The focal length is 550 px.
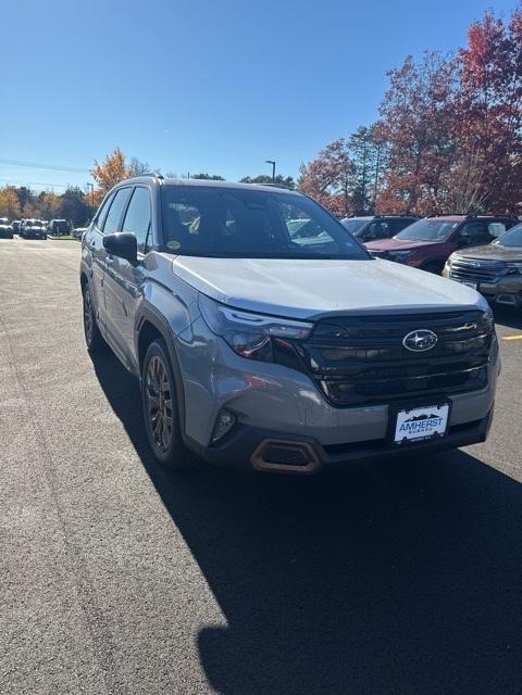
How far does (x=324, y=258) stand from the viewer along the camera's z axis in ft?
12.7

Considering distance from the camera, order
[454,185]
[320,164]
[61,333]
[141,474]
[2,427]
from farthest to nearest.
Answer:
[320,164] → [454,185] → [61,333] → [2,427] → [141,474]

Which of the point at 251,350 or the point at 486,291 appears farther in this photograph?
the point at 486,291

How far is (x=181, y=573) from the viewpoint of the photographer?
2.54 metres

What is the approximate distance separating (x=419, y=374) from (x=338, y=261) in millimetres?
1313

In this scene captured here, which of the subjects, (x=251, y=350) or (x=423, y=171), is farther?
(x=423, y=171)

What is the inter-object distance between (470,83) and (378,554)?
761 inches

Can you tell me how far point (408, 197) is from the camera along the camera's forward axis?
24.4 meters

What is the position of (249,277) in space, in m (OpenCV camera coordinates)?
(-0.06, -0.39, 3.04)

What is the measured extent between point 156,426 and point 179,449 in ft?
1.33

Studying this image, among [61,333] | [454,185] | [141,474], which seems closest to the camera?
[141,474]

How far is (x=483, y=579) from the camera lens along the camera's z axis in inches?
101

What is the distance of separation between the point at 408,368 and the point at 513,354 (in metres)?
4.70

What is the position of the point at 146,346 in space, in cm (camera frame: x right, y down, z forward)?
(-79, 0, 377)

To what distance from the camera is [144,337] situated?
3.72 meters

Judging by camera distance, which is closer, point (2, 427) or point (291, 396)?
point (291, 396)

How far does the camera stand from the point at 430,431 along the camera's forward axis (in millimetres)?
2824

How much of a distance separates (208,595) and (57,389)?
123 inches

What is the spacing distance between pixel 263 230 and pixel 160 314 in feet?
4.15

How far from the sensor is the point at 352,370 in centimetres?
260

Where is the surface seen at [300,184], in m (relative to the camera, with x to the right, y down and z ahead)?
(3.61, -14.88, 49.59)

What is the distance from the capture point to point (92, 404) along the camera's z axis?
4.62 metres

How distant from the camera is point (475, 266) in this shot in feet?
30.2
